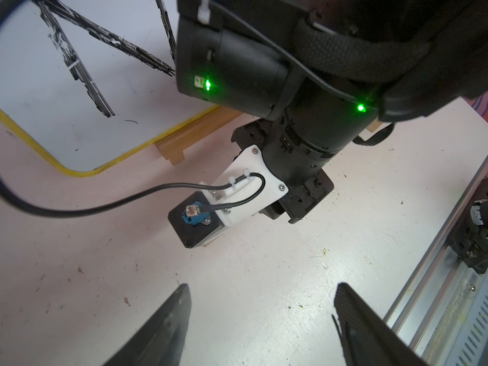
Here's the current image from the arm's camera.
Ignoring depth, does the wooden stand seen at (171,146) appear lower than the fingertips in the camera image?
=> No
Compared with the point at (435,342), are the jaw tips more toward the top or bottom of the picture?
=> Top
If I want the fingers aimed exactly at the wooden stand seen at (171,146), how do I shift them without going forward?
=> Left: 113 mm and up: 7 mm
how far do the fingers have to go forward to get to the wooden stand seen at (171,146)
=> Approximately 184 mm
